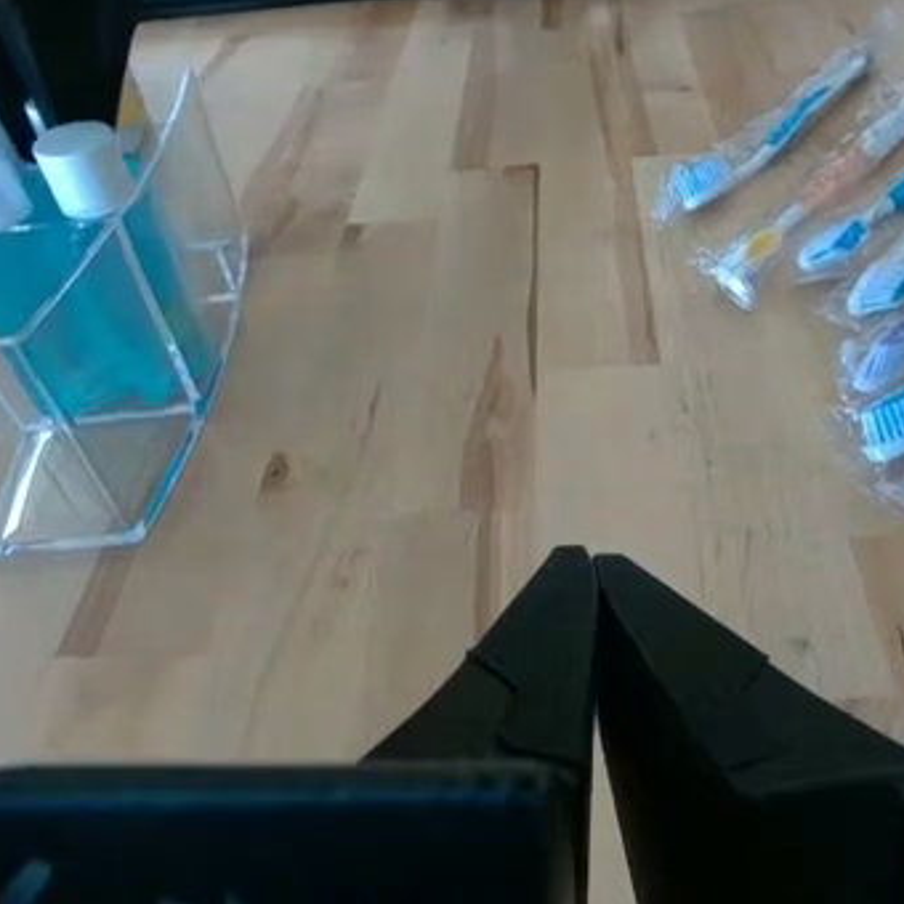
Question: Tapping the white cap located at <75, 150> on its right edge sends it which way, away from the centre or toward the centre of the image?
A) away from the centre B) toward the centre
Answer: A

Question: Does the white cap located at <75, 150> come after or before the image centre in a right-to-left scan?
A) after B) before
Answer: A

